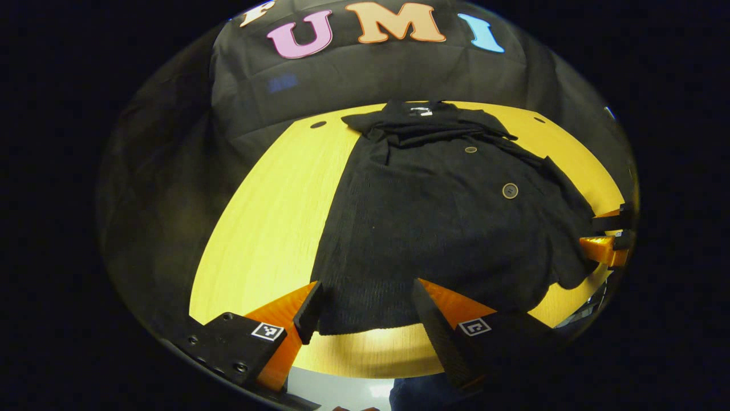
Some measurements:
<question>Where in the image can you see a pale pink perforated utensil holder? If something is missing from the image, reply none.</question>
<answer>none</answer>
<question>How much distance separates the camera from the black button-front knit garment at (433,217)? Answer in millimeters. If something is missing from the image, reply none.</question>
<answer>166</answer>
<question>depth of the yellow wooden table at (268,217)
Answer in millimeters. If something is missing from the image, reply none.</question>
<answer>230</answer>
